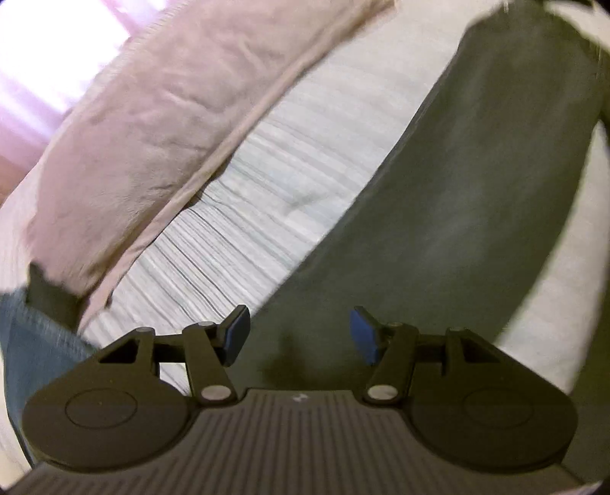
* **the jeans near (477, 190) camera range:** 19.6 cm
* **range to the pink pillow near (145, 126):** 25.2 cm
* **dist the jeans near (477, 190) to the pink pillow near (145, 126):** 32.9 cm
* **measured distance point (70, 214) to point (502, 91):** 48.6 cm
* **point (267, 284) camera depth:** 24.1 cm
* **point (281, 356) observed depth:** 21.4 cm
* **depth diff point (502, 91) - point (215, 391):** 14.6 cm
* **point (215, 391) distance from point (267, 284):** 17.9 cm
